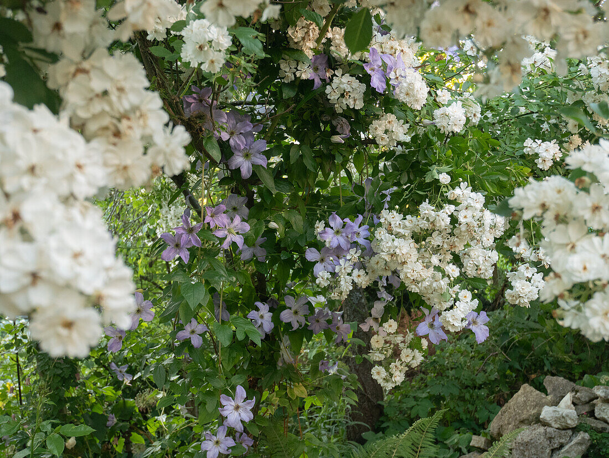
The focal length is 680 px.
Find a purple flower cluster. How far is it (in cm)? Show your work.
Pixel: (228, 130)
Opposite edges: (192, 86), (265, 166)
Apparent size = sqrt((265 - 192)^2 + (166 - 86)^2) = 108 px
Real size: about 30.5 cm
Depth = focal length * real size / apparent size = 680 * 30.5 / 108 = 192.0 cm
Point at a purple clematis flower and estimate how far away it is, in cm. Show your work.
Pixel: (237, 408)
Opposite edges: (235, 428), (238, 385)
Apparent size = sqrt((238 - 235)^2 + (428 - 385)^2) = 43 px
Real size: about 13.1 cm
Depth = focal length * real size / apparent size = 680 * 13.1 / 43 = 207.2 cm
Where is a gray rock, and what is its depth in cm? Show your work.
Pixel: (519, 411)
Opposite edges: (491, 433), (542, 393)
Apparent size = sqrt((542 - 491)^2 + (433 - 393)^2) = 65 px
Real size: about 32.3 cm
Depth = focal length * real size / apparent size = 680 * 32.3 / 65 = 337.9 cm
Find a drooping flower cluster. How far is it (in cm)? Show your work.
Pixel: (391, 348)
Opposite edges: (383, 388), (397, 323)
Apparent size = sqrt((397 - 383)^2 + (388 - 323)^2) = 66 px
Real size: about 20.9 cm
Depth = focal length * real size / apparent size = 680 * 20.9 / 66 = 215.3 cm
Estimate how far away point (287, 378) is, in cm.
225.7
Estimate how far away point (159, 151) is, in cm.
115.0
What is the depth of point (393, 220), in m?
1.87
